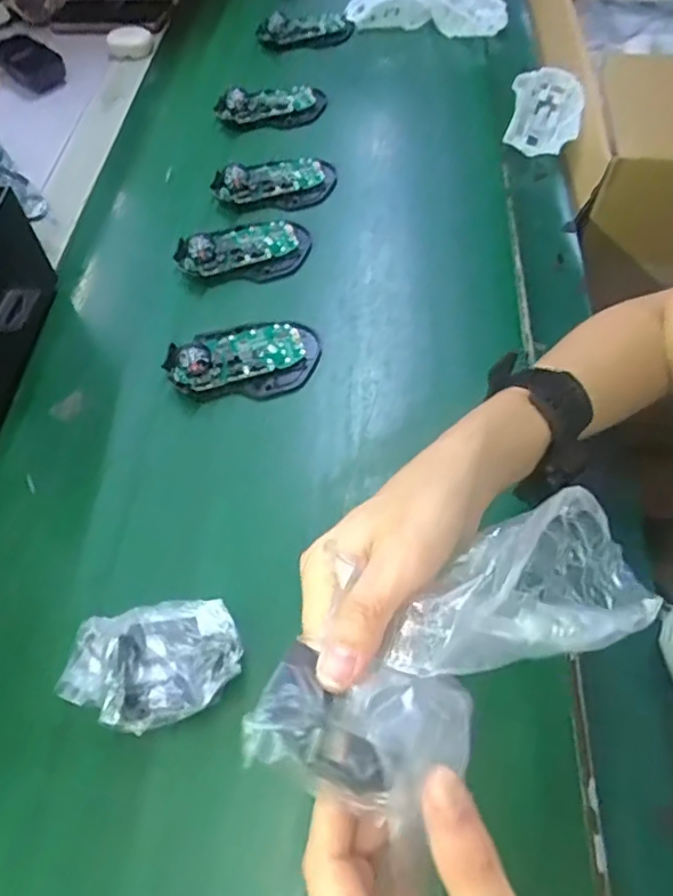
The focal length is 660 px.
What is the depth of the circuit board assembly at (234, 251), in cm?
56.2
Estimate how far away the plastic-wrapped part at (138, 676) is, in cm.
35.1
